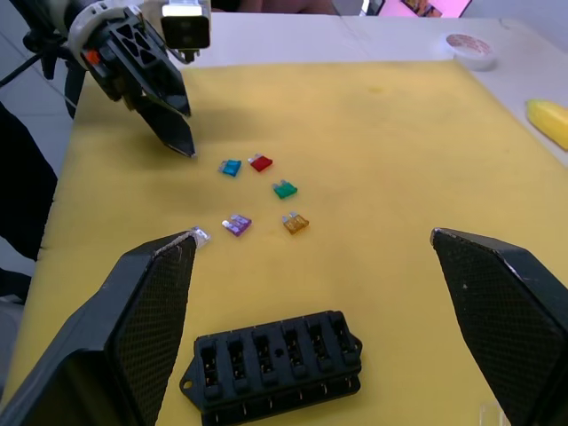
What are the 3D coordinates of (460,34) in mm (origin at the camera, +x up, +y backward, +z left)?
(347, -685, -345)

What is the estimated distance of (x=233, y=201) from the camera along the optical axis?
31.2 cm

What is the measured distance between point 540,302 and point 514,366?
0.052ft

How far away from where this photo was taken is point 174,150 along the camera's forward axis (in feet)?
1.098

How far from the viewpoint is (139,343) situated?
65 millimetres

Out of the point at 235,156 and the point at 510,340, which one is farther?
the point at 235,156

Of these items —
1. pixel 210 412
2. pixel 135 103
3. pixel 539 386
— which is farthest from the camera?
pixel 135 103

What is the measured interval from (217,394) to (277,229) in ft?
0.464

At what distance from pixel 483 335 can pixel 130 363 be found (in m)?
0.076

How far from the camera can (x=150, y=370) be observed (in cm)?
6.9

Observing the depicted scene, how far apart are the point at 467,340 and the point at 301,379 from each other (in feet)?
0.454

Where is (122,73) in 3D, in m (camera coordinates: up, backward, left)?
(0.110, -0.278, 0.132)

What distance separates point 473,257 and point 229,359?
0.540 ft

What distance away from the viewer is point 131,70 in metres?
0.268

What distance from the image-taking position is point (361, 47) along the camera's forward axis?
23.24 inches

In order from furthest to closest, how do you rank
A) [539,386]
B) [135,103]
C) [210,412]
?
1. [135,103]
2. [210,412]
3. [539,386]

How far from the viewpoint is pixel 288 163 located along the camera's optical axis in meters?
0.357

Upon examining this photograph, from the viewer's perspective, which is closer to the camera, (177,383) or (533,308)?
(533,308)

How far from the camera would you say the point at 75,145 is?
1.093 feet

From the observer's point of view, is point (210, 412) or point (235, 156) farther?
point (235, 156)

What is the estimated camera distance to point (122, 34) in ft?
0.898

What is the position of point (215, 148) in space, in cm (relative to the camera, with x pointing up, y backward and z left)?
(6.1, -35.3, 7.1)

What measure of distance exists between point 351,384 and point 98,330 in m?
0.196
